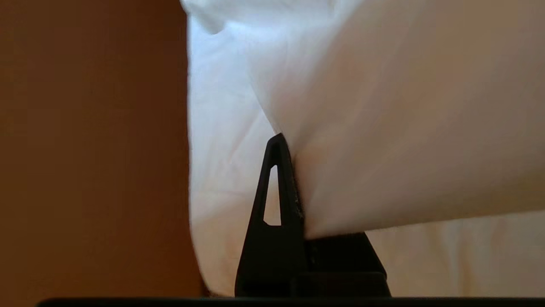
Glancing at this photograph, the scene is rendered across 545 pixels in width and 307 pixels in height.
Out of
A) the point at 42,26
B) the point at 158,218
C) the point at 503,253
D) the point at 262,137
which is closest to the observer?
the point at 503,253

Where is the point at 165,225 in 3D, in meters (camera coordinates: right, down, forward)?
(-0.441, 0.291, 1.114)

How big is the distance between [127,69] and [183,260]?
80.6 centimetres

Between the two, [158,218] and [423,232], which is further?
[158,218]

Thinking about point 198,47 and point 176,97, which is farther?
point 176,97

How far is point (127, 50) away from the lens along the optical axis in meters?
1.043

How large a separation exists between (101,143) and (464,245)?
1068 mm

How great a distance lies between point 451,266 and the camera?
198mm

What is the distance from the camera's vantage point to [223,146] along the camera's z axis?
15.41 inches

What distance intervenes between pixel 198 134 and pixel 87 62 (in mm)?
770

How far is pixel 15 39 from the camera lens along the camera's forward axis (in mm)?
805

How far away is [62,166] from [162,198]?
35.7 centimetres

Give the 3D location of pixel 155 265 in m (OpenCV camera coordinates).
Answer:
(-0.465, 0.438, 1.073)

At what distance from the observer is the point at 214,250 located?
0.395 metres

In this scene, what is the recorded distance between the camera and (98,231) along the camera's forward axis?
935mm

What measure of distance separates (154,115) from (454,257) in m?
1.121

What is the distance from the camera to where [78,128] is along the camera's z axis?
2.981 feet

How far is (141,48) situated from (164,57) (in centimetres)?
9.5

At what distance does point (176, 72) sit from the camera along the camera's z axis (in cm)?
119.1

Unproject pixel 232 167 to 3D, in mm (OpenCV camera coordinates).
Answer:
(-56, 19, 372)

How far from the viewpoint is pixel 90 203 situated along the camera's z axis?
36.21 inches

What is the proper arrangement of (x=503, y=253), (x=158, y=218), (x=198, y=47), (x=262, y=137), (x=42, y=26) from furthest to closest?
(x=158, y=218), (x=42, y=26), (x=198, y=47), (x=262, y=137), (x=503, y=253)

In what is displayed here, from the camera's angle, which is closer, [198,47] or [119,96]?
[198,47]
